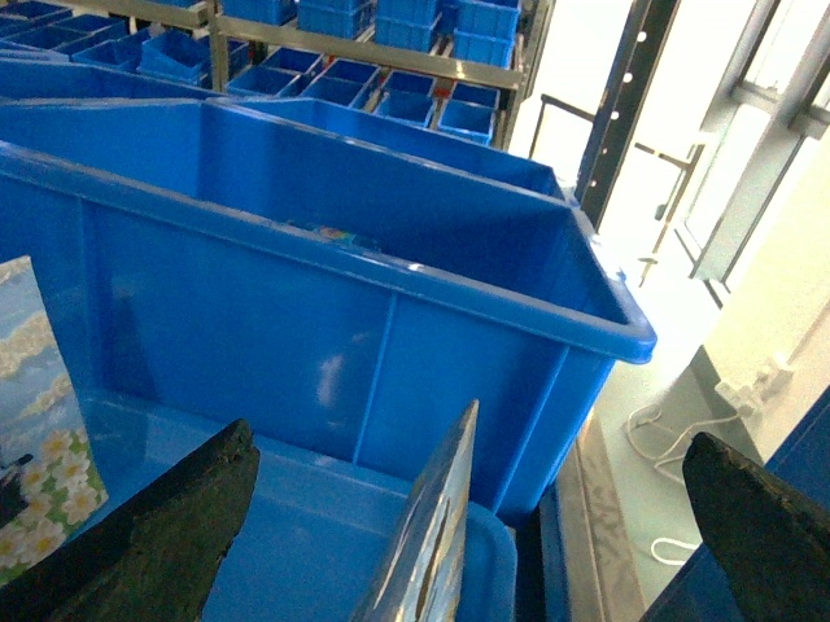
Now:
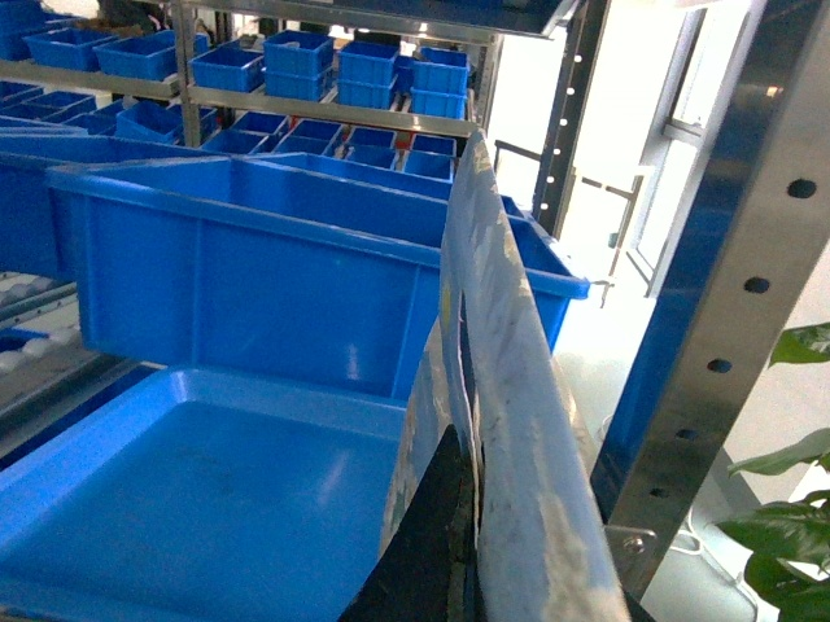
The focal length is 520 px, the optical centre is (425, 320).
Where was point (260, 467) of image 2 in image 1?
hidden
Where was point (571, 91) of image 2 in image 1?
[642, 37]
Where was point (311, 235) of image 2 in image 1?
[241, 233]
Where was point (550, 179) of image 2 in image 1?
[603, 150]
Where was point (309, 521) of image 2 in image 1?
out of view
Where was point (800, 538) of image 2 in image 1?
out of view
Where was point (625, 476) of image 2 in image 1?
out of view
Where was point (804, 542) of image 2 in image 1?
out of view
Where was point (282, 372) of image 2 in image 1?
[211, 409]
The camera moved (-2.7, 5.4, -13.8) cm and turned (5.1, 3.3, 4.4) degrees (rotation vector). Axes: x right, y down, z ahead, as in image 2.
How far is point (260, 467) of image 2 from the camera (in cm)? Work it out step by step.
Same point in image 1: hidden, so can't triangulate
Depth by eye ≈ 40.7 cm
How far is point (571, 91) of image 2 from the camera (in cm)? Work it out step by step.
Same point in image 1: (642, 37)
Lens distortion: small
Corrected for the turn = (642, 37) rotated by (-5.1, -3.3, -4.4) degrees = (580, 86)
Disparity in x = 580 - 571 = 9 px, too small to triangulate
Depth by eye ≈ 80.8 cm
